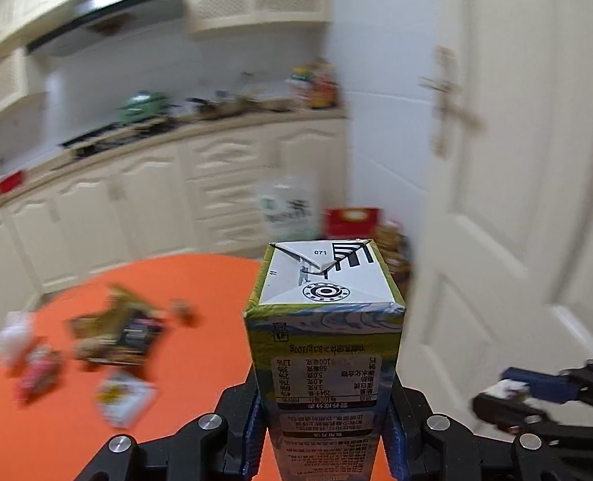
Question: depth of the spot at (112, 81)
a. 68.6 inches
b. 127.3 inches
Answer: a.

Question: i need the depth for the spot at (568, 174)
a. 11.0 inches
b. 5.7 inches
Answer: a.

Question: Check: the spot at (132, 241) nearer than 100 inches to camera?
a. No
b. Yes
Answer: b.

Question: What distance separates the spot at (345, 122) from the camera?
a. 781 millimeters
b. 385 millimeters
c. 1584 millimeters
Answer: c.

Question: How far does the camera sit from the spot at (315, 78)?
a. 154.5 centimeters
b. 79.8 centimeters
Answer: a.

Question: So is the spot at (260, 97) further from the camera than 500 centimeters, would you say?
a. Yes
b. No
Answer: b.

